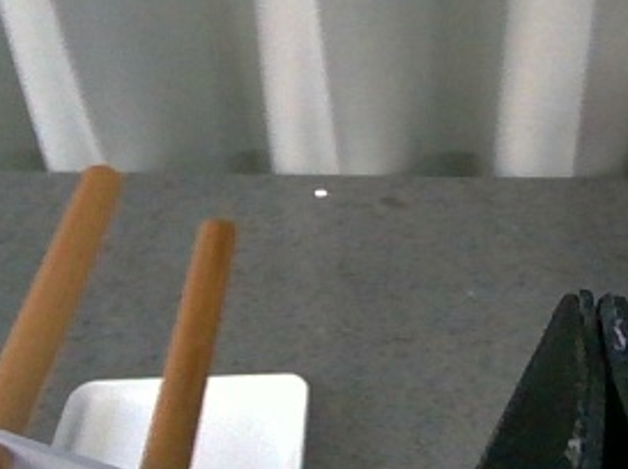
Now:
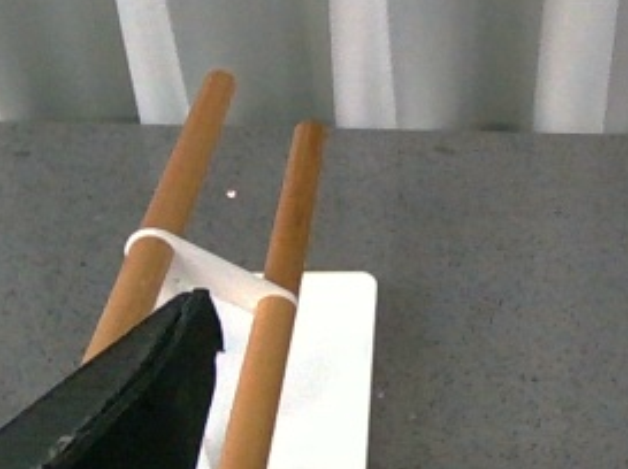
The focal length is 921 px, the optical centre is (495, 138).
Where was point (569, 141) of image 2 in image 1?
[535, 188]
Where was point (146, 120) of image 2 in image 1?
[52, 167]
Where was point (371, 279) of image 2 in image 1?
[301, 382]
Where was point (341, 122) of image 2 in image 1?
[276, 167]
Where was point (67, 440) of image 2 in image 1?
on the gripper
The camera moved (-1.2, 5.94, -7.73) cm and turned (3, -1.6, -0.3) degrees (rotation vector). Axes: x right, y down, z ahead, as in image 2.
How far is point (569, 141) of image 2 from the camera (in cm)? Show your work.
Match in image 1: (535, 188)
Lens distortion: small
With the camera's turn undone = (535, 188) rotated by (-3, 1.6, 0.3) degrees = (561, 237)
Disparity in y = 237 - 141 = 96 px
Pixels from centre = 237 - 138 = 99 px
Depth = (focal length * move down - pixels from centre * move ahead) / disparity = (921 * 5.94 - 99 * (-7.73)) / 96 = (5470.74 - (-765.27)) / 96 = 6236.01 / 96 = 65.0 cm
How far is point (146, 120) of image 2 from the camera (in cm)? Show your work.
Match in image 1: (52, 167)
Lens distortion: small
With the camera's turn undone = (52, 167) rotated by (-3, 1.6, 0.3) degrees = (82, 212)
Disparity in y = 212 - 120 = 92 px
Pixels from centre = 212 - 138 = 74 px
Depth = (focal length * move down - pixels from centre * move ahead) / disparity = (921 * 5.94 - 74 * (-7.73)) / 92 = (5470.74 - (-572.02)) / 92 = 6042.76 / 92 = 65.7 cm
